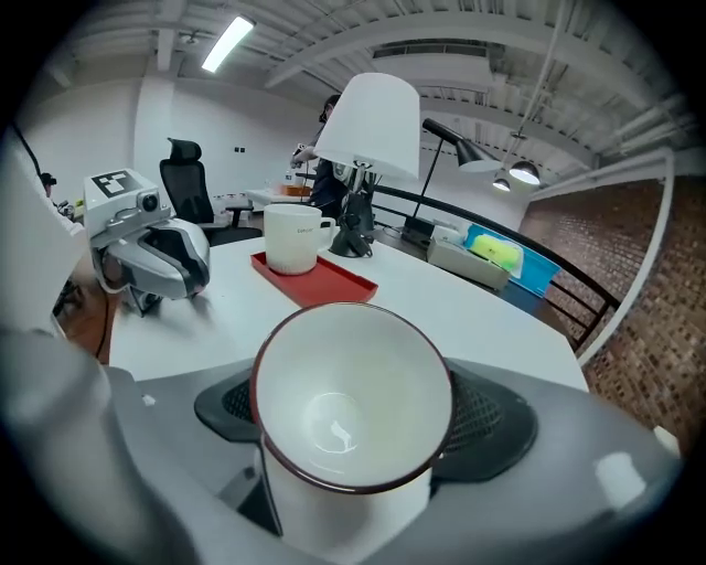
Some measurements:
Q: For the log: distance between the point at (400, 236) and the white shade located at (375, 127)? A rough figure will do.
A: About 50 centimeters.
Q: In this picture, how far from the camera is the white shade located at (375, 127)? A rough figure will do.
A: About 20 centimeters.
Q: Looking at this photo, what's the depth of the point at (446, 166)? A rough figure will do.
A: About 362 centimeters.
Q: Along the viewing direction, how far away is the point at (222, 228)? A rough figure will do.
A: About 75 centimeters.
